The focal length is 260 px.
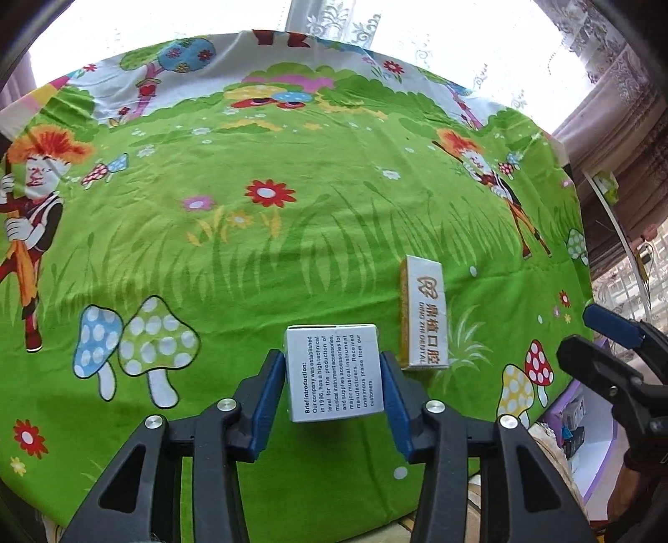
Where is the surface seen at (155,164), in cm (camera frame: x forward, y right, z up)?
(18.0, -16.3, 11.7)

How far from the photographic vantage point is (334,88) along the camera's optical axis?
309mm

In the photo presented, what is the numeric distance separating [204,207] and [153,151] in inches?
4.41

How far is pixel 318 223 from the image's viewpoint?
19.0 centimetres

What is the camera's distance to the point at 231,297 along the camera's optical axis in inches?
5.95

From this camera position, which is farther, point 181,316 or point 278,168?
point 278,168

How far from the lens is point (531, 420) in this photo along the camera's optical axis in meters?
0.17

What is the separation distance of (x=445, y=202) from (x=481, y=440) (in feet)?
0.80

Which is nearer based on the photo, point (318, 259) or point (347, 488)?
point (347, 488)

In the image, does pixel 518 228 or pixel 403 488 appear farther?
pixel 518 228

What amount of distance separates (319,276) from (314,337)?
2.81 inches

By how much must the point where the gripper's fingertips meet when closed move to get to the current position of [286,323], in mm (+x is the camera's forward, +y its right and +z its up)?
(23, -26, 14)

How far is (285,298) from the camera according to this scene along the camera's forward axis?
0.525 ft

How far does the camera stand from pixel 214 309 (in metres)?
0.14

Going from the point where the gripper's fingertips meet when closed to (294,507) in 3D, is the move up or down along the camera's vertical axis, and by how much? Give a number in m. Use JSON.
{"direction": "down", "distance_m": 0.092}

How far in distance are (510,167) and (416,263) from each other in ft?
1.22

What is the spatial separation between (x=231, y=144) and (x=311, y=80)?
0.22 m

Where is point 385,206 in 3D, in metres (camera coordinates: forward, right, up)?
(0.215, 0.050, 0.073)

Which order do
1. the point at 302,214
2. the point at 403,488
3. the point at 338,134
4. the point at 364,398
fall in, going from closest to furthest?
1. the point at 364,398
2. the point at 403,488
3. the point at 302,214
4. the point at 338,134

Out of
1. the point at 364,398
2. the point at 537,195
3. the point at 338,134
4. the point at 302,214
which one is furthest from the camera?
the point at 537,195

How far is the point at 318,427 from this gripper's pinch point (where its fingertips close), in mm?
45

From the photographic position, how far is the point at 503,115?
0.35m

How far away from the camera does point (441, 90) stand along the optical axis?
1.266ft

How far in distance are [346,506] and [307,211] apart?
20.9 centimetres

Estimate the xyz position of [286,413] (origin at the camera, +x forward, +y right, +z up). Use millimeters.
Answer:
(132, -24, -70)

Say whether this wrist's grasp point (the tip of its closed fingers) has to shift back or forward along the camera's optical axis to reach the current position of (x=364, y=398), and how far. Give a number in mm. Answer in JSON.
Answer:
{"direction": "back", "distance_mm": 29}

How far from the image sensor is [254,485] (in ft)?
0.36
